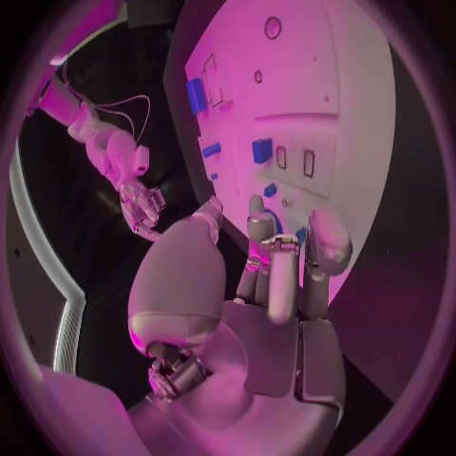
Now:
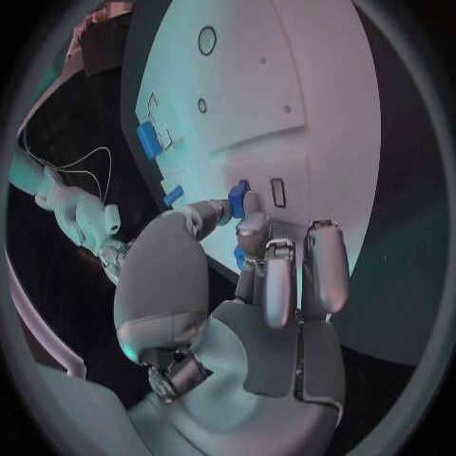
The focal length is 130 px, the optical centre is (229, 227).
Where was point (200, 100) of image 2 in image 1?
[258, 72]
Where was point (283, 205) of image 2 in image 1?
[310, 175]
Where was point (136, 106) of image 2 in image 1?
[187, 62]
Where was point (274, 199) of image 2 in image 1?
[304, 168]
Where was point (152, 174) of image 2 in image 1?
[189, 130]
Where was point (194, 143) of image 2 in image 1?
[242, 107]
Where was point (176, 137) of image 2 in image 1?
[227, 97]
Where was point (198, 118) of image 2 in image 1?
[251, 86]
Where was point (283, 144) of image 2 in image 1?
[319, 125]
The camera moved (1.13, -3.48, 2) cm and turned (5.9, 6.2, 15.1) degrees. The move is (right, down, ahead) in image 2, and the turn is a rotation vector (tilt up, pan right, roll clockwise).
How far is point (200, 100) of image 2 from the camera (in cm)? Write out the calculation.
Match in image 1: (258, 72)
Lens distortion: too large to triangulate
Depth by eye ≈ 10.3 cm
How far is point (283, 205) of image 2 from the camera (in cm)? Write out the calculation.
Match in image 1: (310, 175)
Lens distortion: too large to triangulate
Depth by eye ≈ 11.1 cm
